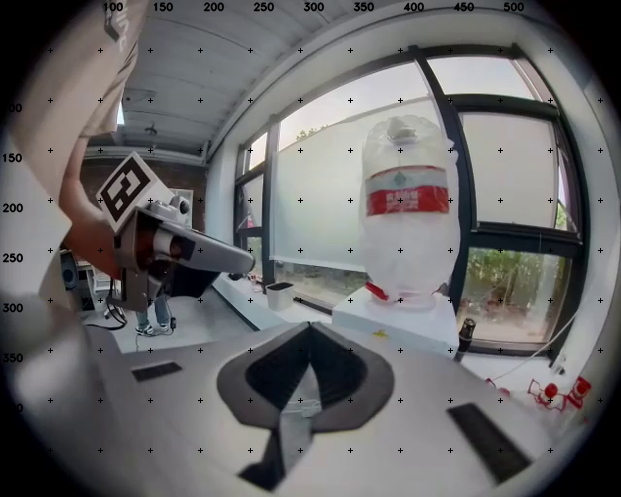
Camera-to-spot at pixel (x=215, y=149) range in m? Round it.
2.2
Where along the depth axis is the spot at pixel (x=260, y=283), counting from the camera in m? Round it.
1.7
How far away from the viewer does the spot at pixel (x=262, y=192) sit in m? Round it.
1.6
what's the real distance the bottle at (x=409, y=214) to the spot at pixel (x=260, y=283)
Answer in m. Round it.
1.8
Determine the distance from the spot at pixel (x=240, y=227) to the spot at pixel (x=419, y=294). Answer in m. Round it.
2.4
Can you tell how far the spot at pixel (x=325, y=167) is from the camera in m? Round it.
1.2
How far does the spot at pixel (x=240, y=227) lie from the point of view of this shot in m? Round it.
2.2
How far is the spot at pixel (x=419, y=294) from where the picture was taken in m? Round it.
0.3
